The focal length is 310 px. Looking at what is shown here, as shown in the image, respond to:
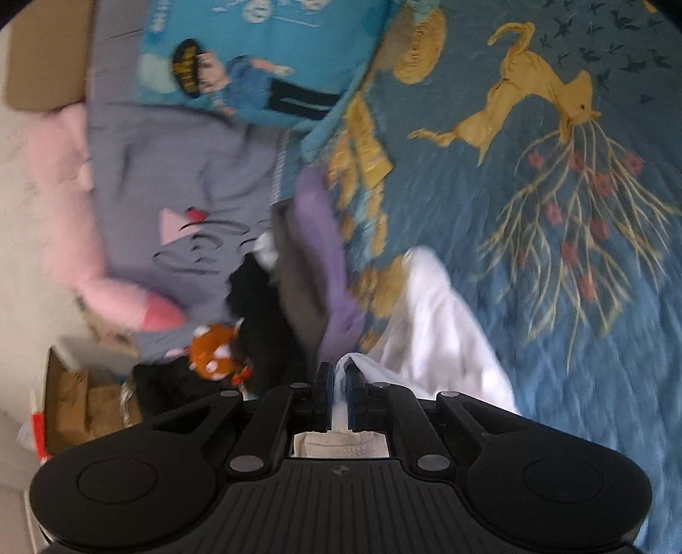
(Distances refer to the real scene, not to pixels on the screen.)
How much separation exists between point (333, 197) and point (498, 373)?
28.2cm

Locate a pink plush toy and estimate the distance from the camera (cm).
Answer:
(85,256), 61.4 cm

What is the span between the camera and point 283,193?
1.826ft

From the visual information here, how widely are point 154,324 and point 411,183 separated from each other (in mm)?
707

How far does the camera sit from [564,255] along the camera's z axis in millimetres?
134

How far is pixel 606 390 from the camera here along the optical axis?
0.364 ft

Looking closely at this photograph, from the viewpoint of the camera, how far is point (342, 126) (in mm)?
343

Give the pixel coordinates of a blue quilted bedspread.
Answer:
[554,256]

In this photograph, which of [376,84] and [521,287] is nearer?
[521,287]

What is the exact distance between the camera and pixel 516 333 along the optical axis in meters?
0.165

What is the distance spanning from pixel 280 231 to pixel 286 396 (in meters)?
0.305

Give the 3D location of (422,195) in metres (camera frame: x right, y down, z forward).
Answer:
(0.063, -0.081, 0.236)

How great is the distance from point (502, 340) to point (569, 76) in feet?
0.542

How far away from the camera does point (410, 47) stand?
22.4 cm

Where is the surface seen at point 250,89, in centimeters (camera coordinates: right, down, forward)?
(-11.5, -26.3, 32.5)

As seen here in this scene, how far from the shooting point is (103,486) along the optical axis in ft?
0.124

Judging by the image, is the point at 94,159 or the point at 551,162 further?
the point at 94,159

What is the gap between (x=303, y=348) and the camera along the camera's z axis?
0.324 metres

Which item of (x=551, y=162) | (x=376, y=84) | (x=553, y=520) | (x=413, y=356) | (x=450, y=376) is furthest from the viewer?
(x=376, y=84)
